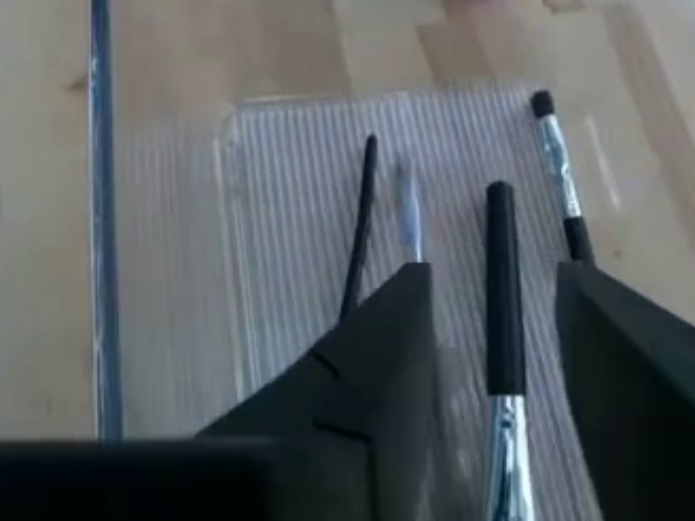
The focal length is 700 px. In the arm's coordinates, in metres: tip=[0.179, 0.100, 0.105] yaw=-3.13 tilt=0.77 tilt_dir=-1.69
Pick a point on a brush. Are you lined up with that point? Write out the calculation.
Brush: at (501, 358)
Going straight down, the gripper lands at: (430, 390)
Offset right in the picture ≈ 0.021 m
Offset up in the picture ≈ 0.009 m
Picture right, in the arm's axes = (cos(yaw), sin(yaw)) = (cos(-3.13), sin(-3.13)) = (-1.000, -0.012)
Picture up, in the arm's axes = (-sin(yaw), cos(yaw)) = (0.012, -1.000)
Move = offset right * picture right + offset up * picture up = 0.021 * (-1.000, -0.012) + 0.009 * (0.012, -1.000) = (-0.021, -0.009) m
New position = tip + move = (0.179, 0.100) + (-0.021, -0.009) = (0.158, 0.091) m
Distance to move = sqrt((-0.021)^2 + (-0.009)^2) = 0.023 m
Lined up (within 0.02 m)? 0.023 >= 0.02, so no
